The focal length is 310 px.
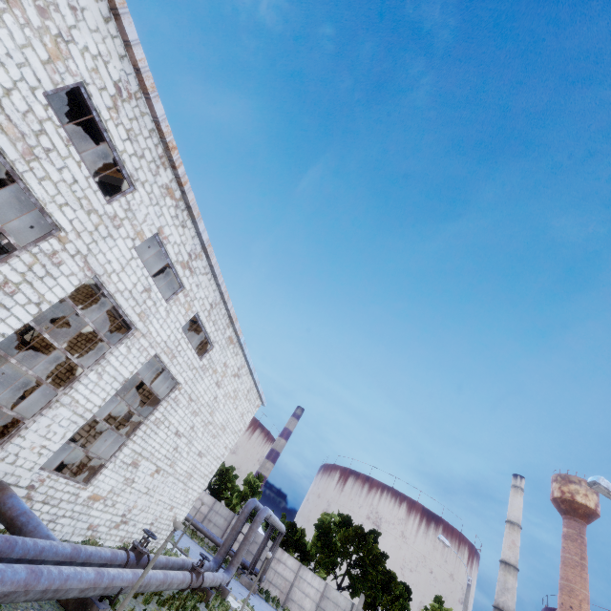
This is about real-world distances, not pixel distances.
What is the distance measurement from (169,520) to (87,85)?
860 inches

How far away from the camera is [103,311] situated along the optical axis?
65.2ft

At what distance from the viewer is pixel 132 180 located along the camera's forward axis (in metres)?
9.62

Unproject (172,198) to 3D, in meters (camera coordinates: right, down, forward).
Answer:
(-4.84, -3.90, 11.10)

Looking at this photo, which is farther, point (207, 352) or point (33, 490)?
point (207, 352)

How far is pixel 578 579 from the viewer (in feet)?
174

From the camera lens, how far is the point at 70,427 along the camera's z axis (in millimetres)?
10648

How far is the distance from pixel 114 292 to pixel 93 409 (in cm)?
451

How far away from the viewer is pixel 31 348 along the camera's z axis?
17547 mm

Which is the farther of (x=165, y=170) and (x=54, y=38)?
(x=165, y=170)

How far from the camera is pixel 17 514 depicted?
8.44 meters

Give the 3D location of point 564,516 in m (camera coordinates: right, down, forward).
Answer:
(51.01, 41.62, 60.12)

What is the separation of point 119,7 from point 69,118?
5.97 meters

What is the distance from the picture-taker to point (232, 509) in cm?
3691

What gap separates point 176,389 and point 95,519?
20.1 ft

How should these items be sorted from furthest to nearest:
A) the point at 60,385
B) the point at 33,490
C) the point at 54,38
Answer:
the point at 60,385 > the point at 33,490 > the point at 54,38

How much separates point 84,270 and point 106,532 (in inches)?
501

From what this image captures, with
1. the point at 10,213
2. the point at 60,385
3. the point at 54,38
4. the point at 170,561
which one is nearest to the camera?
the point at 54,38

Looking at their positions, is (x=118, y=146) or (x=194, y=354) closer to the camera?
(x=118, y=146)

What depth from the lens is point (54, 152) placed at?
25.2ft

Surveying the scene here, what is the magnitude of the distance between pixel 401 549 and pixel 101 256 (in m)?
100

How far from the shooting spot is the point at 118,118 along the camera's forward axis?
869 centimetres

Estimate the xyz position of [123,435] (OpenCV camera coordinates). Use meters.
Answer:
(-7.85, 5.62, 13.18)
